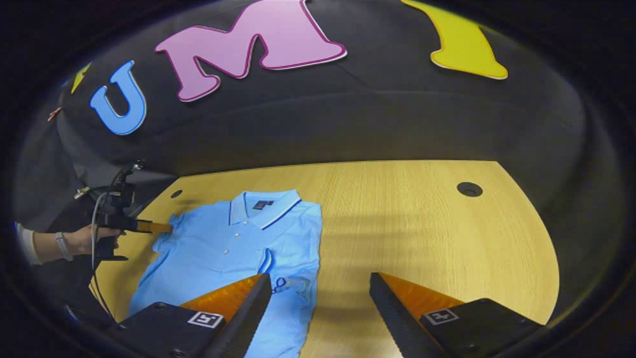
Operator: Is the yellow wooden table near [418, 218] in front of the spot at pixel [301, 102], as seen from the camera? Format: JSON
Robot: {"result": true}
Operator: Is the light blue polo shirt near [226, 249] in front of the spot at pixel [236, 119], as seen from the camera? Format: JSON
Robot: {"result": true}
Operator: Is the spot at pixel [264, 337] in front of the spot at pixel [184, 282], as seen from the camera? Format: JSON
Robot: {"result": true}
Operator: Is the spot at pixel [232, 142] in front of the spot at pixel [276, 63], as seen from the camera? Format: JSON
Robot: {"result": false}
Operator: How far does the spot at pixel [372, 339] lie from the point of view of this shot, in centimeters? Format: JSON
Robot: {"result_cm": 16.9}
Operator: I'd like to know the distance between the light blue polo shirt near [226, 249] and the spot at pixel [301, 102]. Report lengths in centimeters. Format: JSON
Robot: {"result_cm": 39.3}
